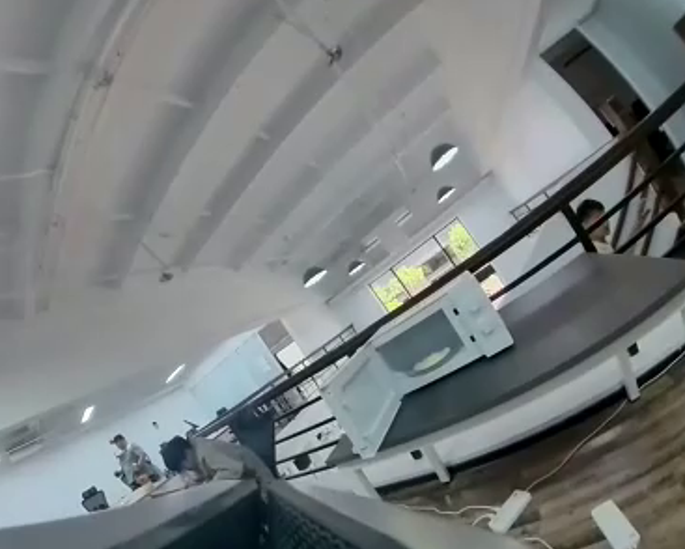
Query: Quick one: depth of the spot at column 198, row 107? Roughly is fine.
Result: 9 ft
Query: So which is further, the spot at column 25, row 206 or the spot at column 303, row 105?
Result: the spot at column 303, row 105
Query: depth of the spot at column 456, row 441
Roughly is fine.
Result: 6 ft
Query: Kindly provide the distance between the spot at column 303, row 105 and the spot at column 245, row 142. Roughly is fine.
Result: 3 ft
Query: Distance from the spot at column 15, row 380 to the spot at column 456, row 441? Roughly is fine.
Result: 16 ft
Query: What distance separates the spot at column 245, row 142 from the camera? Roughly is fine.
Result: 13 ft
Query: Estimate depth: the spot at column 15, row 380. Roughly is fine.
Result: 6 ft
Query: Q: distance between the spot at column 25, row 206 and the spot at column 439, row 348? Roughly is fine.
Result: 11 ft
